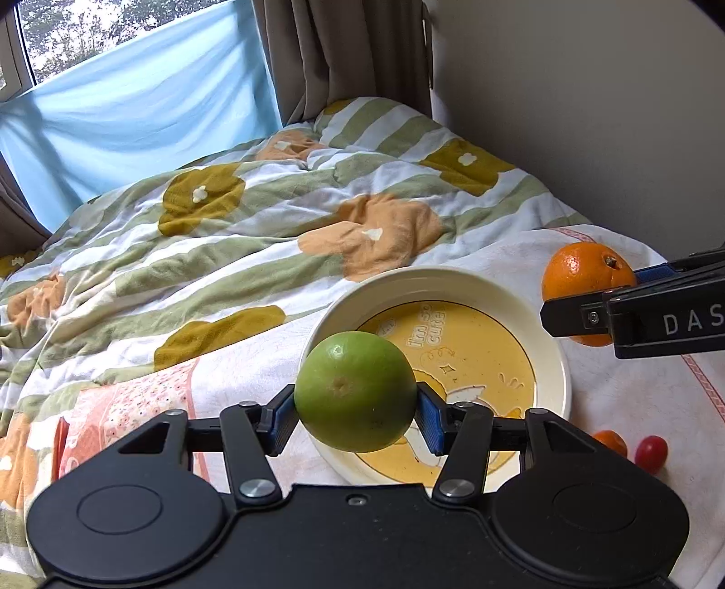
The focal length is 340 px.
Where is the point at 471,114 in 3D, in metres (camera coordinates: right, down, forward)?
(0.419, -0.730, 1.029)

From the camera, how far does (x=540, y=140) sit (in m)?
0.819

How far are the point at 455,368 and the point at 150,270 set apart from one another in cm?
66.2

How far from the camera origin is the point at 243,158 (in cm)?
94.4

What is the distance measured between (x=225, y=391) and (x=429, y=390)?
204 mm

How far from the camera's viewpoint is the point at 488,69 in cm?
83.4

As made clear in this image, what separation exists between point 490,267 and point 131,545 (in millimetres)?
354

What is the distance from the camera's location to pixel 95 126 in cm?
85.7

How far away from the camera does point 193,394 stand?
0.883ft

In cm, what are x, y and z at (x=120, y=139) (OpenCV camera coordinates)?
(-93.3, -68.9, 95.3)

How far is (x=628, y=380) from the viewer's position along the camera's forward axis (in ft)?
0.757

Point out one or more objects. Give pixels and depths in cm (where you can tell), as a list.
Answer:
- striped flowered quilt [225,227]: 70.2 cm
- cherry tomato [650,452]
- wall [588,89]: 56.7 cm
- green round fruit [356,393]: 11.6 cm
- cream bowl [556,363]: 22.2 cm

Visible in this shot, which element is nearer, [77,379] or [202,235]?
[77,379]

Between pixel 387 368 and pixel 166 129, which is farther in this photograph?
pixel 166 129

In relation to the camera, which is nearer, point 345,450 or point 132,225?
point 345,450

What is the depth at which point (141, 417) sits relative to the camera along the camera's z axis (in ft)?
0.832

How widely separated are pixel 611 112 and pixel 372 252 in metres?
0.723

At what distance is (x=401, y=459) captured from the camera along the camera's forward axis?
21.7 centimetres
